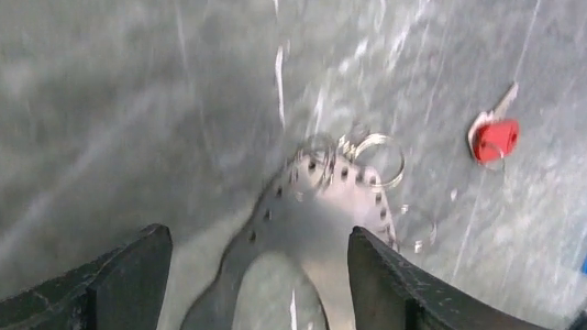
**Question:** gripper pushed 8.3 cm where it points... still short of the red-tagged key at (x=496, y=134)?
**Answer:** Yes

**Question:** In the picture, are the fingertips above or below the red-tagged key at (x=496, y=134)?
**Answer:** Below

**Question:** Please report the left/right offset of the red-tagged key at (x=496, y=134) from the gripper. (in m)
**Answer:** 0.130 m right

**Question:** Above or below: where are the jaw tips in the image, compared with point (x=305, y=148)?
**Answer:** Below

